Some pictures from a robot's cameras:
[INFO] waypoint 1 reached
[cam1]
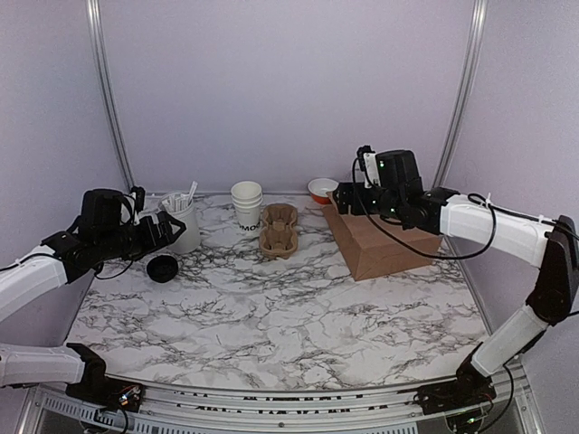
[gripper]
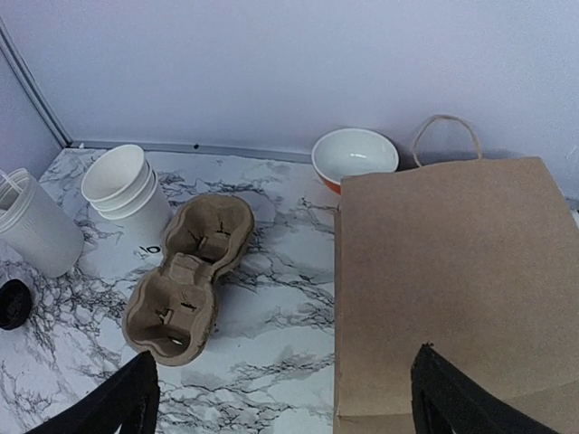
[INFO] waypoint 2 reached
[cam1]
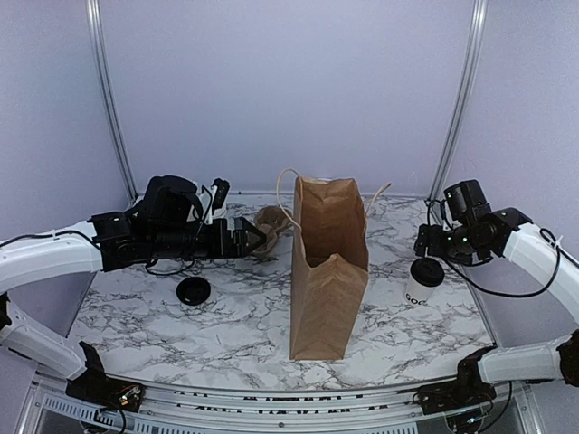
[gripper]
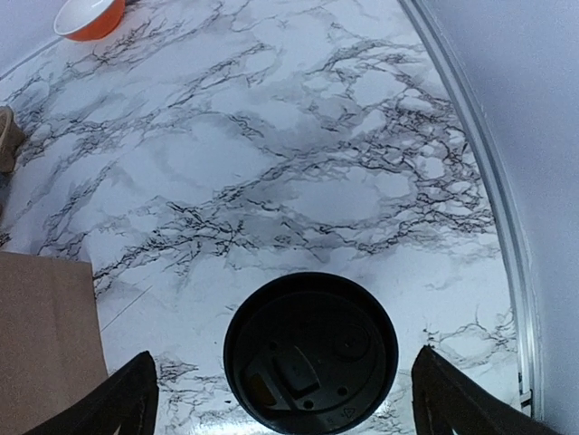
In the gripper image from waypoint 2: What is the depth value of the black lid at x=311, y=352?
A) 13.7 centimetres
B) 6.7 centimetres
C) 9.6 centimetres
A) 13.7 centimetres
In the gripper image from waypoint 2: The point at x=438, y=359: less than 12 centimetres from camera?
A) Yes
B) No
A) Yes
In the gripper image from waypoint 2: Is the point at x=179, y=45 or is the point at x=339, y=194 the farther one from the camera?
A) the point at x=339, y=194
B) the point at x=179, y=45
B) the point at x=179, y=45
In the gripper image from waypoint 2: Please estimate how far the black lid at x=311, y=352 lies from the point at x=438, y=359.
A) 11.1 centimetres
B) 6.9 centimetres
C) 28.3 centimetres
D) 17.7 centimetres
B) 6.9 centimetres
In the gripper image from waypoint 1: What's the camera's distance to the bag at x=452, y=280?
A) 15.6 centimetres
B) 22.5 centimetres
B) 22.5 centimetres
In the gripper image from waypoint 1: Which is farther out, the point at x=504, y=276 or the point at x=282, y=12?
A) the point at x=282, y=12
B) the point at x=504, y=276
A) the point at x=282, y=12
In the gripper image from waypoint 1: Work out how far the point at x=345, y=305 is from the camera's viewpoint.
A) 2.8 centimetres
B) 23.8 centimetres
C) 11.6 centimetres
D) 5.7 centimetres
B) 23.8 centimetres
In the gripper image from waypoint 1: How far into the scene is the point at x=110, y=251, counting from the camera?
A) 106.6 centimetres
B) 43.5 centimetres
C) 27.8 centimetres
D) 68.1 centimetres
B) 43.5 centimetres
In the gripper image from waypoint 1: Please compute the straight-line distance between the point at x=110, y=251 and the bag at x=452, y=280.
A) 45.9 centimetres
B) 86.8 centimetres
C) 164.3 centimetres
A) 45.9 centimetres
